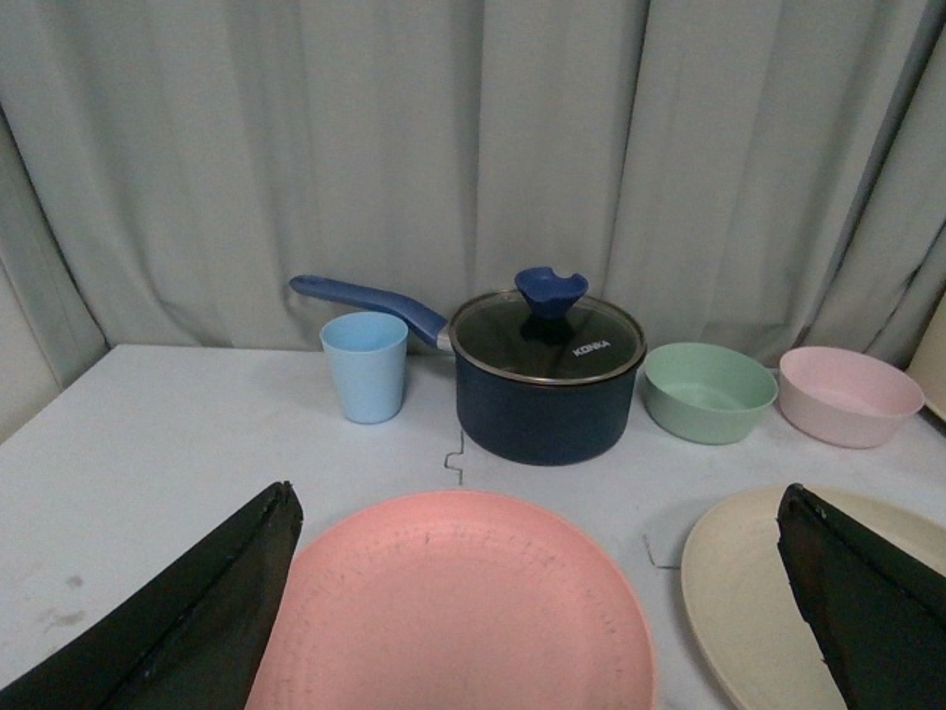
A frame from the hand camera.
(1) Suppose you trimmed away the left half of the picture. Would most of the beige plate at (727, 629) remain?
Solution: yes
(2) If only the gripper can be moved, which way, right or left, should it go in the camera image to line up with the light blue cup?
Solution: left
